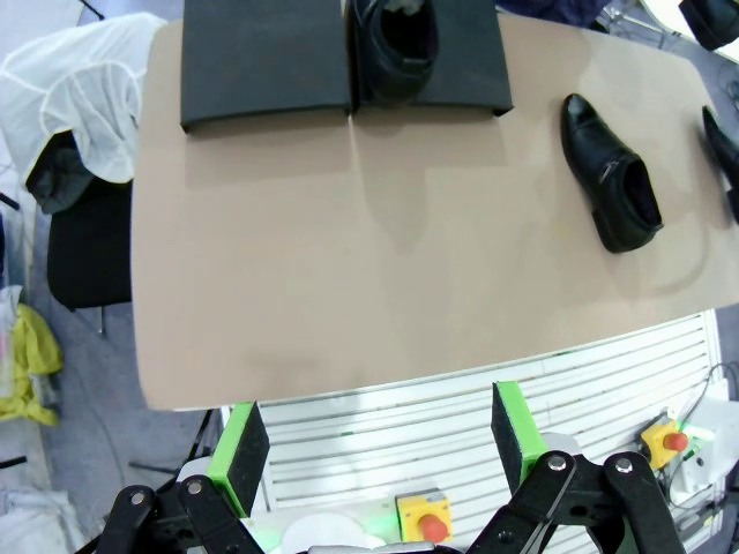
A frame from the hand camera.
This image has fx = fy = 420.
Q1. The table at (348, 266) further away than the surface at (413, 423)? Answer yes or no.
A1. No.

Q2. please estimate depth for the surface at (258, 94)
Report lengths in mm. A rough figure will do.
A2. About 464 millimetres.

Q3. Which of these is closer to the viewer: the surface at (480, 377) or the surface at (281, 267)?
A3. The surface at (281, 267).

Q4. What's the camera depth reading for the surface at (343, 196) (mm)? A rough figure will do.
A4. About 530 millimetres.

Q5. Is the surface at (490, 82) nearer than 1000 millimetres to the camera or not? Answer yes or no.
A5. Yes.

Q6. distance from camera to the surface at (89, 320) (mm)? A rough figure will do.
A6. About 1242 millimetres.

